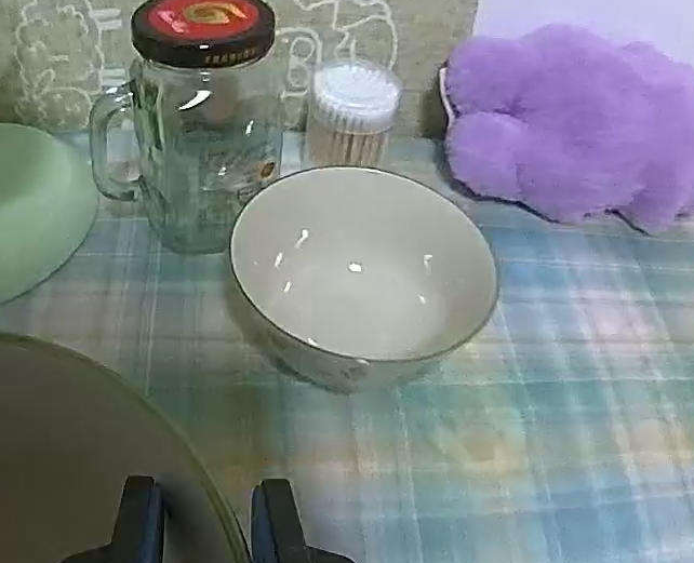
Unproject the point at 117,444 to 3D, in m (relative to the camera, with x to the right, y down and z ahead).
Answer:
(-0.044, 0.032, 0.121)

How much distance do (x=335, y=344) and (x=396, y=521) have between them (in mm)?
98

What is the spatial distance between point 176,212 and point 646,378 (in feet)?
0.972

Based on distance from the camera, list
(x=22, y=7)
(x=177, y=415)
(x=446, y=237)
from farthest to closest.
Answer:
(x=22, y=7)
(x=446, y=237)
(x=177, y=415)

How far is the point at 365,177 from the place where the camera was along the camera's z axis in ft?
1.157

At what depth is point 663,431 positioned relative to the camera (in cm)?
35.4

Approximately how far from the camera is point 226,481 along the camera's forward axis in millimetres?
295

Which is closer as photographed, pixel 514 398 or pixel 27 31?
pixel 514 398

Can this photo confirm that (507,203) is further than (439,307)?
Yes

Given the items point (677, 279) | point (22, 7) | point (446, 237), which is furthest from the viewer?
point (677, 279)

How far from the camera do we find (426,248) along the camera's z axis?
1.146 ft

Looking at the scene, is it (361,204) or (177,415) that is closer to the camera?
(177,415)

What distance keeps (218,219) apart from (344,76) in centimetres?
12.5

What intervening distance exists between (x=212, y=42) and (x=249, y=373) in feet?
0.543

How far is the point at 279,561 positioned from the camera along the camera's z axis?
0.092 metres

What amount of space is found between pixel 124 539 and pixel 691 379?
38.9cm

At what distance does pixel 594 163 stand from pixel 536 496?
226 millimetres

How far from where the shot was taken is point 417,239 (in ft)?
1.152

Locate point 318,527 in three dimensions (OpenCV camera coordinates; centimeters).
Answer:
(-1.0, 11.1, 28.8)

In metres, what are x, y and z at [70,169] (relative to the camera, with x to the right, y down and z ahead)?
(-0.174, -0.075, 0.398)

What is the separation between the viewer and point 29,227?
0.360 meters

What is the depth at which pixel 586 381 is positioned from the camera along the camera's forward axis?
369 mm

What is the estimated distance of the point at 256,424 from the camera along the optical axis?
0.318 metres
